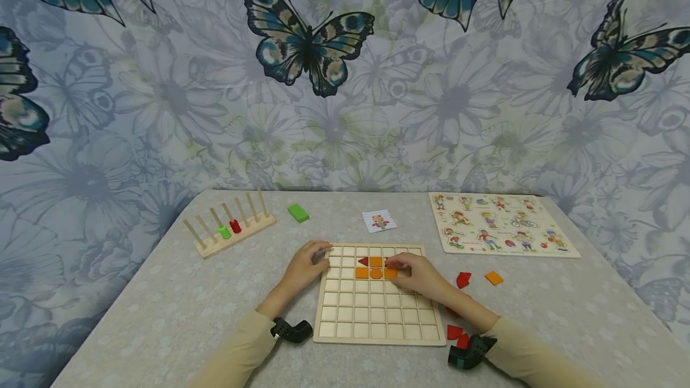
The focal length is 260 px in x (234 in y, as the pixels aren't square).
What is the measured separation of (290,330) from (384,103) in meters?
0.52

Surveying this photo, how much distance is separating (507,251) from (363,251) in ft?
1.04

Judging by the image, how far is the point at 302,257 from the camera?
50.6cm

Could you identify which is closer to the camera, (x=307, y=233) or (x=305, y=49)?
(x=305, y=49)

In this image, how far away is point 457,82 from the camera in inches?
20.71

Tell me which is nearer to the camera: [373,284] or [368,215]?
[373,284]

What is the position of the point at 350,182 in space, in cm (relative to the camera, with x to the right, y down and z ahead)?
(-0.5, -3.2, 72.7)

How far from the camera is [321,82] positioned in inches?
20.33

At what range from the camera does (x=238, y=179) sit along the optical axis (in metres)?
0.72

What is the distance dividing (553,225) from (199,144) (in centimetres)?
88.4

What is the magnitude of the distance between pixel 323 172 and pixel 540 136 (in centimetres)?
53.5

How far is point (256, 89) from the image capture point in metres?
0.54

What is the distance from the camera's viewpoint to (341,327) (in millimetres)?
446

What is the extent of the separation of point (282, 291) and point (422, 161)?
462mm

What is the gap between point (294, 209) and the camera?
657 millimetres

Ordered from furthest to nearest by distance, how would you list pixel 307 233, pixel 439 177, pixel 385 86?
1. pixel 439 177
2. pixel 307 233
3. pixel 385 86

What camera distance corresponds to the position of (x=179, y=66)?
19.73 inches

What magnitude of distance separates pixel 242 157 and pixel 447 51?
20.70 inches

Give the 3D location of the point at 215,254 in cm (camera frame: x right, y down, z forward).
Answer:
(-30.0, 15.3, 56.6)

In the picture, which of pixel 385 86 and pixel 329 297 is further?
pixel 385 86

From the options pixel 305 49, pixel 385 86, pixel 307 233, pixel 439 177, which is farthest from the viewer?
pixel 439 177

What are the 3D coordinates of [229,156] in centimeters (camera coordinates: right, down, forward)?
(-31.2, -10.1, 65.6)

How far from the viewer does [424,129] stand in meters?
0.60
